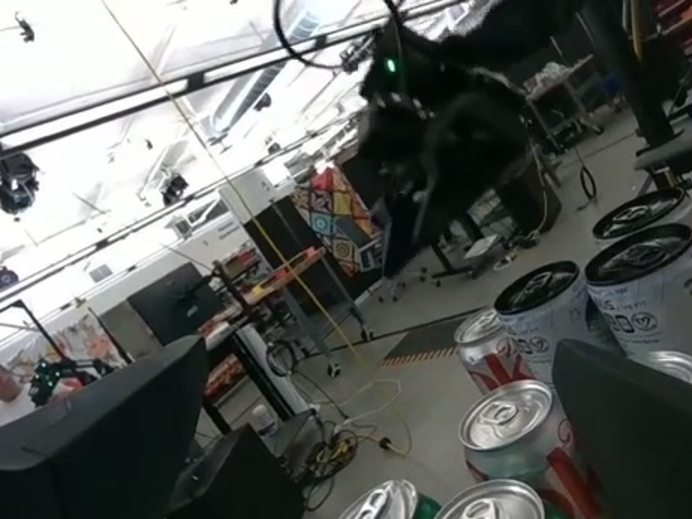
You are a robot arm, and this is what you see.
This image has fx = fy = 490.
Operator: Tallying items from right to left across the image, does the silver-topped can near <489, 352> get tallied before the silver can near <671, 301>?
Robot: no
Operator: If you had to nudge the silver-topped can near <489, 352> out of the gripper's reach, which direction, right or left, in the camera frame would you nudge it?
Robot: right
